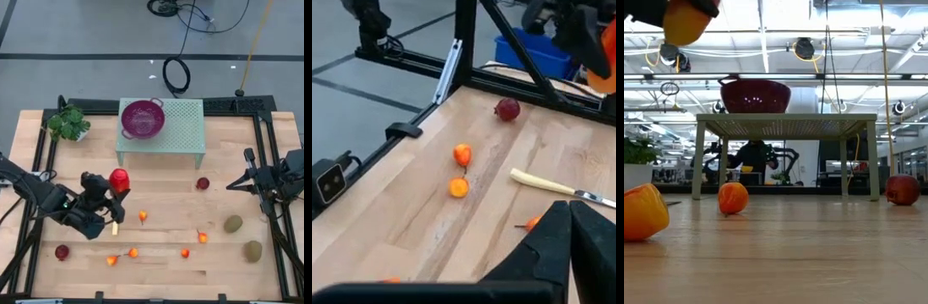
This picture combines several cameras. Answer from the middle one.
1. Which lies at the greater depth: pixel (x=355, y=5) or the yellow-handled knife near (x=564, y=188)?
Pixel (x=355, y=5)
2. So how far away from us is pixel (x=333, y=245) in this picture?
Approximately 0.446 metres
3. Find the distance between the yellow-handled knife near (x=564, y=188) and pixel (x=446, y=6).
Approximately 3.913 metres
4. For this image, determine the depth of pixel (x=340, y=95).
Approximately 2.426 metres
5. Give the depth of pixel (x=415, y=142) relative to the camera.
Approximately 0.625 metres
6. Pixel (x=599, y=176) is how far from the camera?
Approximately 0.566 metres
